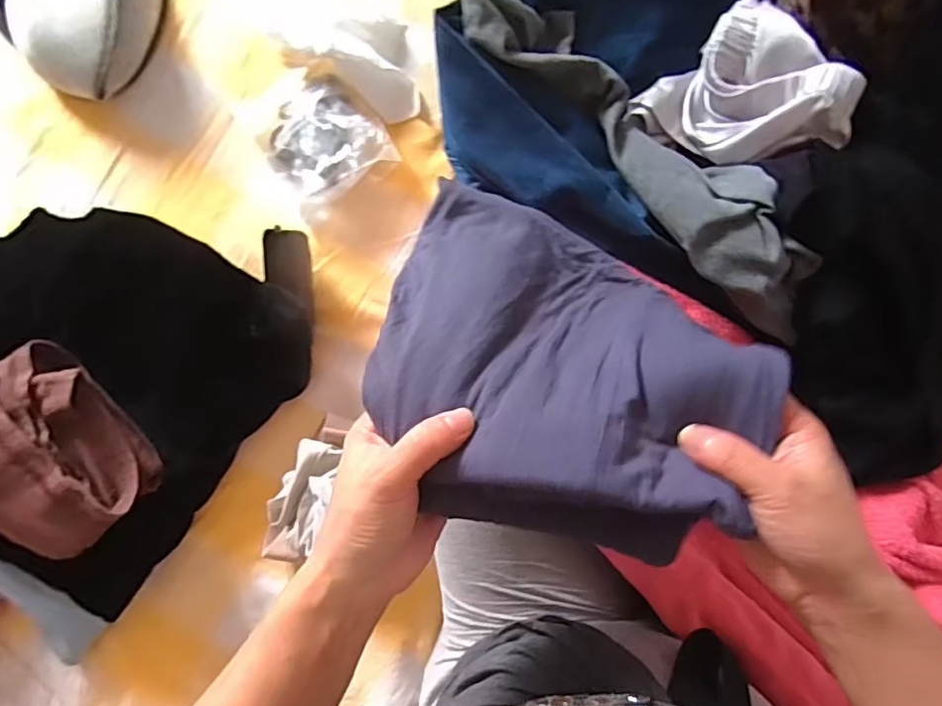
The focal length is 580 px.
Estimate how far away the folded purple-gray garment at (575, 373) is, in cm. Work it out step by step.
Edge pixels: (386, 312), (775, 448)
Real span: about 25.4 cm
Apparent span = sqrt((775 - 386)^2 + (448 - 312)^2) = 412 px
Distance = focal length * real span / apparent span = 580 * 25.4 / 412 = 35.8 cm
